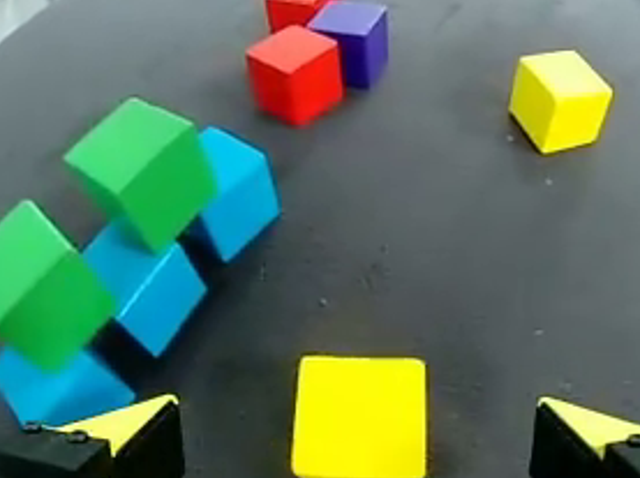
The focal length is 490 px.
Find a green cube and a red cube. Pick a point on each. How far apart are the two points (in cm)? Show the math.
Green cube: pixel (144, 165), depth ≈ 11.8 cm
Red cube: pixel (294, 65), depth ≈ 19.0 cm
Offset in the image plane ≈ 5.8 cm
Depth offset = 19.0 − 11.8 = 7.2 cm
Distance = √(offset in the image plane² + depth offset²) = √(5.8² + 7.2²) = 9.2 cm
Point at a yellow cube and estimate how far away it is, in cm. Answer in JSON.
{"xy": [361, 407], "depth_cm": 10.7}
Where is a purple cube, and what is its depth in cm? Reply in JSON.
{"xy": [356, 21], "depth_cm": 20.8}
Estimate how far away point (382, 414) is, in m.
0.11
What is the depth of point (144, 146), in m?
0.12
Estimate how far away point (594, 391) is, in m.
0.13
